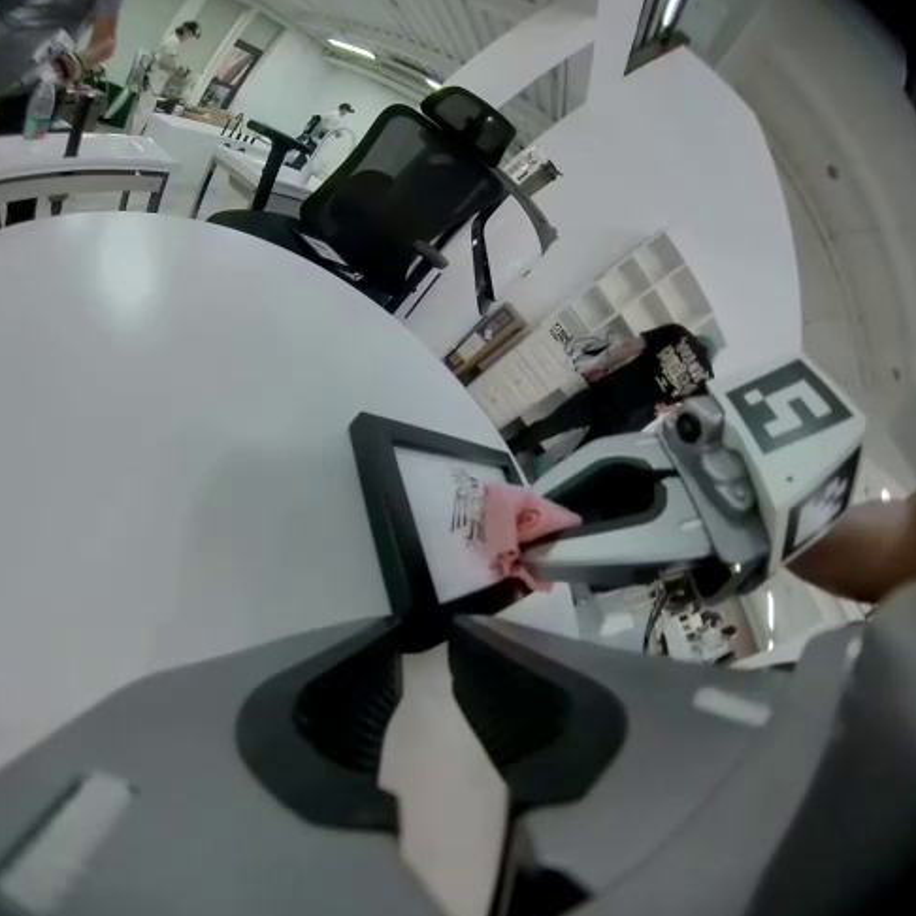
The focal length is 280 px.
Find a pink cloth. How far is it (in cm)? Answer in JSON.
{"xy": [519, 519], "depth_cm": 14.5}
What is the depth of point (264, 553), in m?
0.091
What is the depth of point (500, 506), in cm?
14.7
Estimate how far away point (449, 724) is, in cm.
9.8
